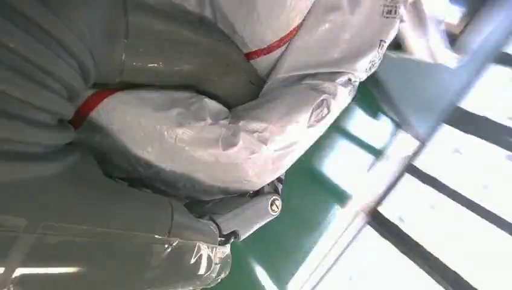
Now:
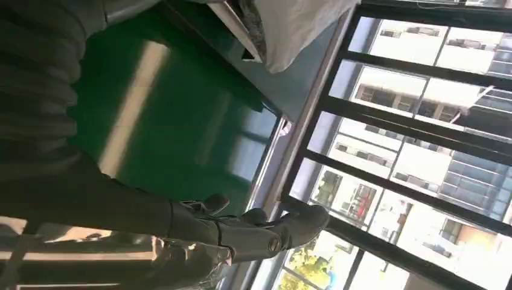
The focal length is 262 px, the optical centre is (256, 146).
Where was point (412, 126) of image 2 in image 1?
out of view
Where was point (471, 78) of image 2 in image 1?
out of view
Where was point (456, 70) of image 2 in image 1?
out of view
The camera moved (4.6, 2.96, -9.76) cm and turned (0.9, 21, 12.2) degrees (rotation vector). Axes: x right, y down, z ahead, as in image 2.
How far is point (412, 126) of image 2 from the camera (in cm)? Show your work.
Match in image 1: out of view, so can't triangulate
Depth by eye ≈ 304.7 cm
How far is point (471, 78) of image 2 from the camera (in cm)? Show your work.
Match in image 1: out of view, so can't triangulate
Depth by eye ≈ 295.9 cm
